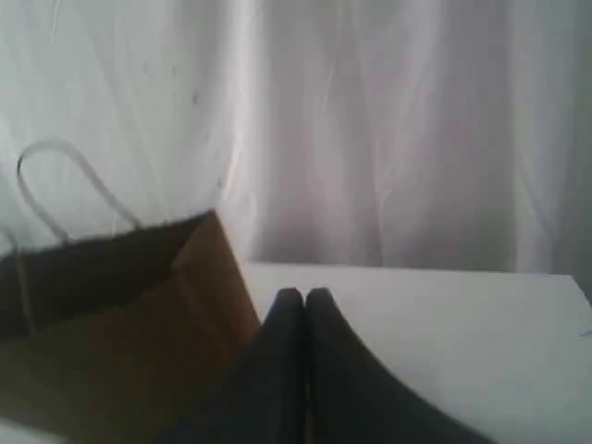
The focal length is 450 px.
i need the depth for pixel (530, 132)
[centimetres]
79.2

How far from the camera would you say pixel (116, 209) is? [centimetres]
100.2

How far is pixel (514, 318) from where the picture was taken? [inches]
27.4

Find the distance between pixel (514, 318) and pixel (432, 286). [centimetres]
13.1

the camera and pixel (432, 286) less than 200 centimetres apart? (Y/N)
Y

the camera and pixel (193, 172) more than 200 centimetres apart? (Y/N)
N

